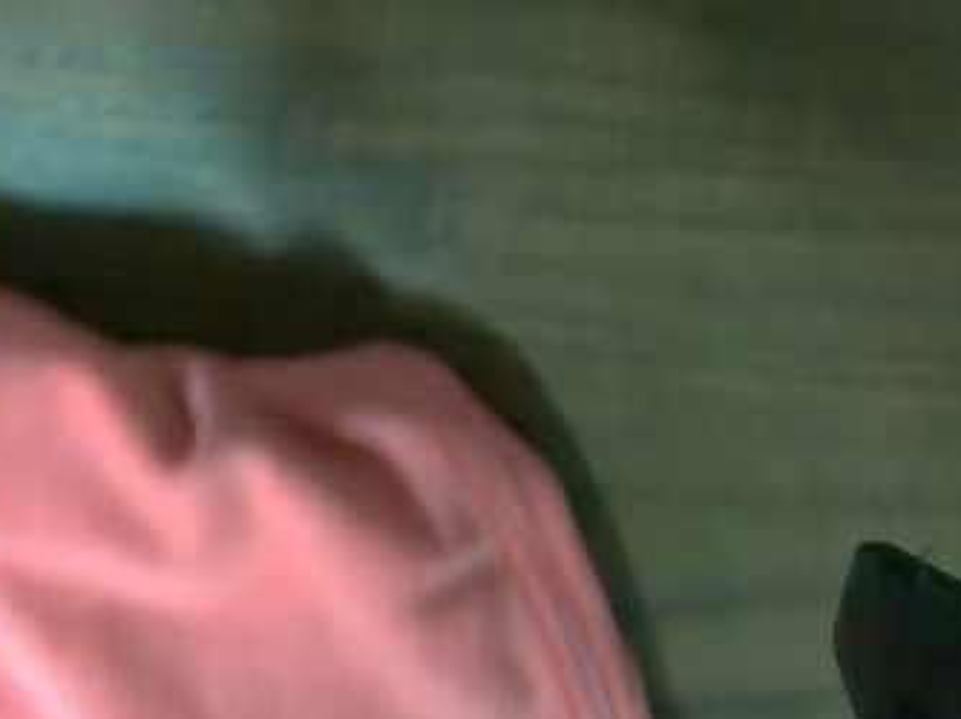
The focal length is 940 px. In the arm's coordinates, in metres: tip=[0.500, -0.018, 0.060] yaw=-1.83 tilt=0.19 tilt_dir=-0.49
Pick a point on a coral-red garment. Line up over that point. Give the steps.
Coral-red garment: pixel (260, 602)
Where the gripper would land: (355, 396)
Gap right in the image ~ -0.017 m
Gap up in the image ~ -0.038 m
Image right, in the arm's axes = (cos(yaw), sin(yaw)) = (cos(-1.83), sin(-1.83)) = (-0.256, -0.967)
Image up, in the arm's axes = (-sin(yaw), cos(yaw)) = (0.967, -0.256)
Move = gap right * image right + gap up * image up = -0.017 * (-0.256, -0.967) + (-0.038) * (0.967, -0.256) = (-0.032, 0.026) m
Goal = tip + move = (0.500, -0.018) + (-0.032, 0.026) = (0.468, 0.008) m
Distance to move = sqrt((-0.032)**2 + 0.026**2) = 0.041 m
Lined up to begin with (within 0.02 m)? 0.041 >= 0.02, so no
